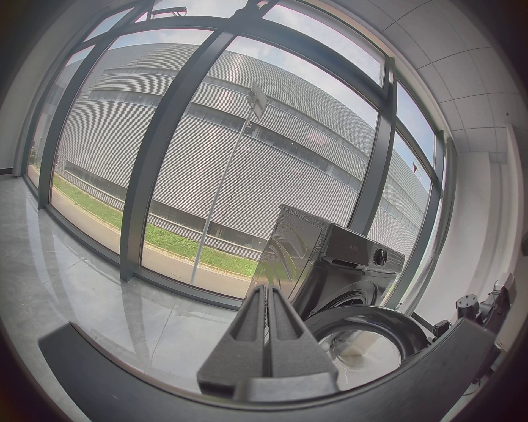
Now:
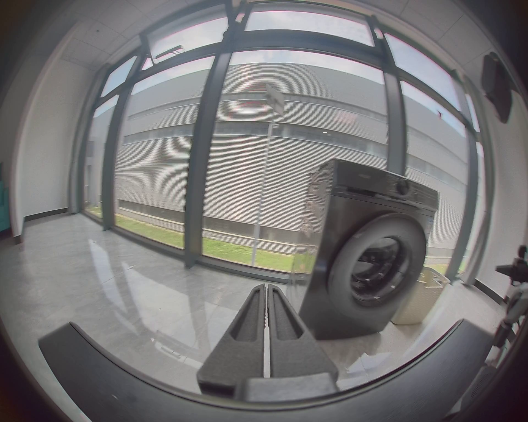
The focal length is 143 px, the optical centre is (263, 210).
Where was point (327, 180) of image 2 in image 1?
[310, 239]
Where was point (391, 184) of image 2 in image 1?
[372, 255]
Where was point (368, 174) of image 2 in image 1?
[358, 244]
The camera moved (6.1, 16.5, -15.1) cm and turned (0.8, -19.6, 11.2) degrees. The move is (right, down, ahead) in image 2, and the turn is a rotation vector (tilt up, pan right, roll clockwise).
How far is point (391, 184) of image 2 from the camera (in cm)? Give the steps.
In image 1: (372, 255)
Lens distortion: too large to triangulate
Depth ≈ 40.5 cm
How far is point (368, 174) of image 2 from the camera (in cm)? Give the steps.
In image 1: (358, 244)
Lens distortion: too large to triangulate
Depth ≈ 41.3 cm
